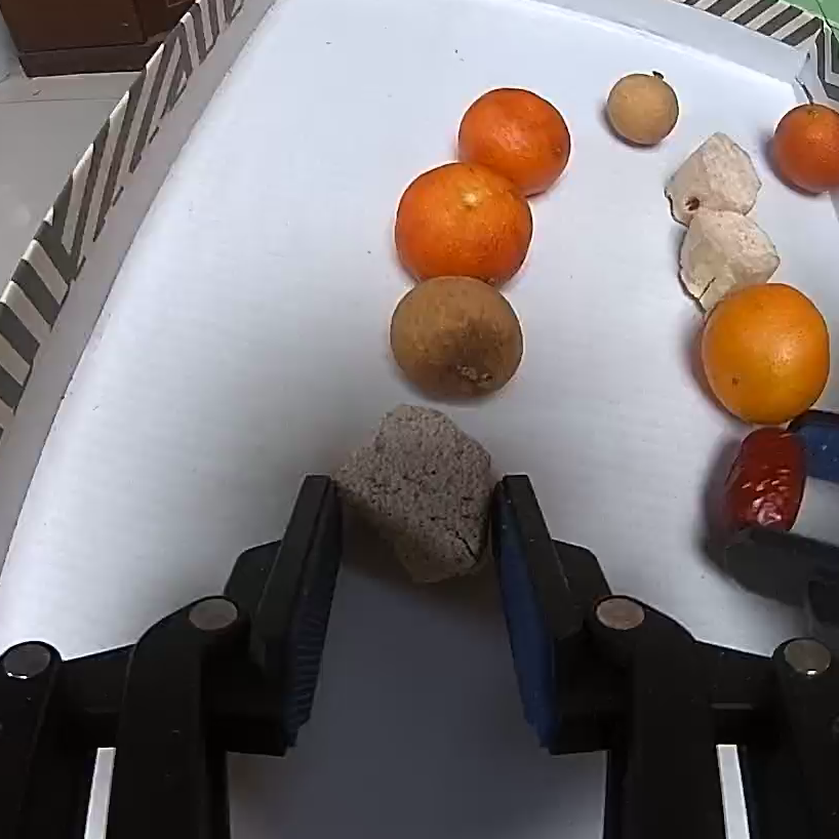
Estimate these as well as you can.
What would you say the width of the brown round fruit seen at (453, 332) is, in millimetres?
27 millimetres

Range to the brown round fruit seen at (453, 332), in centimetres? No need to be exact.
13 centimetres

